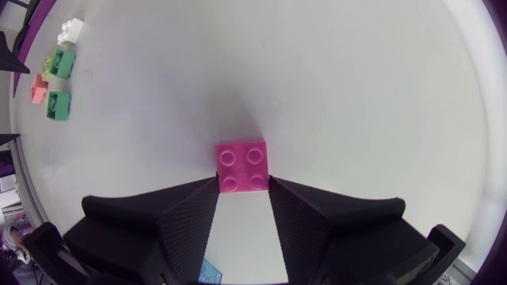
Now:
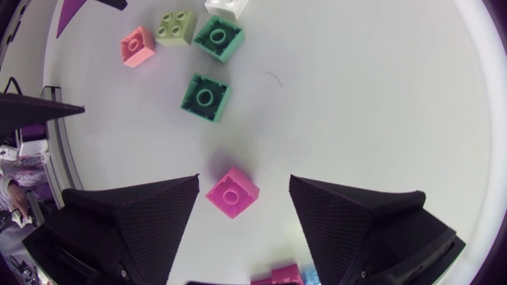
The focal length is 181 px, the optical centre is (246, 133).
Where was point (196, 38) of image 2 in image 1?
[51, 70]
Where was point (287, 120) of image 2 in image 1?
[95, 100]
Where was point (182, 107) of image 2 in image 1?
[47, 116]
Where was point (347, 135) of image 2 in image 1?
[139, 90]
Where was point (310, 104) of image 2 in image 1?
[107, 78]
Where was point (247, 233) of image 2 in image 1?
hidden
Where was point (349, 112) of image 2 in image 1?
[138, 66]
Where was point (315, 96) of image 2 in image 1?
[110, 69]
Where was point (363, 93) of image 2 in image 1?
[152, 39]
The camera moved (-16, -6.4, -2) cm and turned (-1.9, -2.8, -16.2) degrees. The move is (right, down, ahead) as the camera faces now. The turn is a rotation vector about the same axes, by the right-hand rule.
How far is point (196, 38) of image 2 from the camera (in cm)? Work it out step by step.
In image 1: (51, 70)
Lens distortion: too large to triangulate
Depth by eye ~ 13.2 cm
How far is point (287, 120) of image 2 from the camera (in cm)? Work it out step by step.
In image 1: (95, 100)
Lens distortion: too large to triangulate
Depth by eye ~ 15.3 cm
